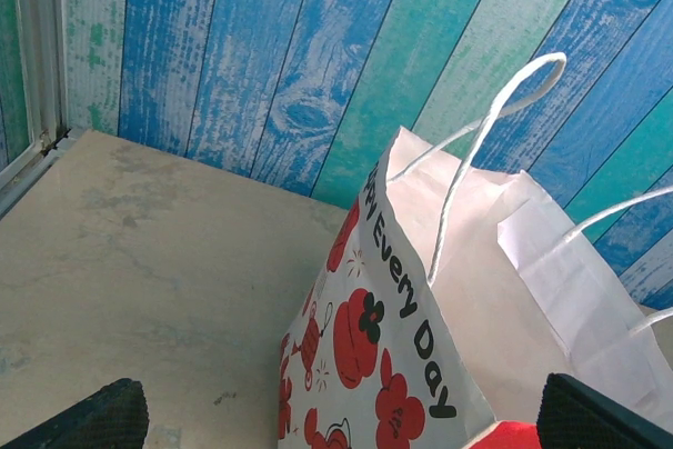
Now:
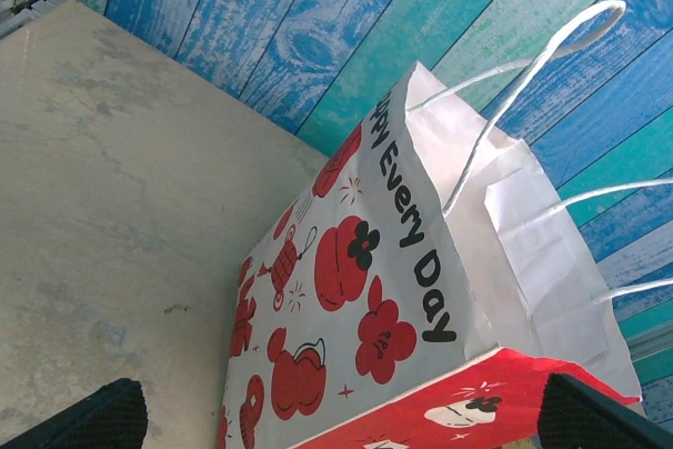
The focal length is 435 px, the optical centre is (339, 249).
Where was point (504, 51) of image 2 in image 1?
[491, 70]
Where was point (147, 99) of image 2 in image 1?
[166, 201]
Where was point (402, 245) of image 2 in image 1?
[402, 315]
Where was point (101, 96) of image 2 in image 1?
[125, 210]
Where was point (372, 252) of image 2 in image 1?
[379, 324]
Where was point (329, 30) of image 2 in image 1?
[318, 95]
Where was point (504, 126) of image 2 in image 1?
[511, 138]
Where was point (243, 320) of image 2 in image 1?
[284, 401]
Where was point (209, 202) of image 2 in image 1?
[239, 285]
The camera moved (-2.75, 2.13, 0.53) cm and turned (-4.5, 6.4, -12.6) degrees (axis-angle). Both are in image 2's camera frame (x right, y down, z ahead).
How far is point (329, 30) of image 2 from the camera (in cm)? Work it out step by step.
Same point in image 1: (318, 95)
Lens distortion: small
Without the rotation = (318, 95) rotated by (4.5, -6.4, 12.6) degrees = (307, 48)
Shift in x = 307 - 329 = -22 px
Pixels from centre = 307 - 339 = -32 px
Depth = (focal length * move right - pixels from centre * move ahead) / shift = (435 * (-2.75) - (-32) * 0.53) / (-22) = (-1196.25 - (-16.96)) / (-22) = -1179.29 / (-22) = 53.6 cm
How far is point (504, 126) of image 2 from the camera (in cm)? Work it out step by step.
Same point in image 1: (511, 138)
Lens distortion: small
Without the rotation = (511, 138) rotated by (4.5, -6.4, 12.6) degrees = (483, 141)
Shift in x = 483 - 504 = -21 px
Pixels from centre = 483 - 339 = 144 px
Depth = (focal length * move right - pixels from centre * move ahead) / shift = (435 * (-2.75) - 144 * 0.53) / (-21) = (-1196.25 - 76.32) / (-21) = -1272.57 / (-21) = 60.6 cm
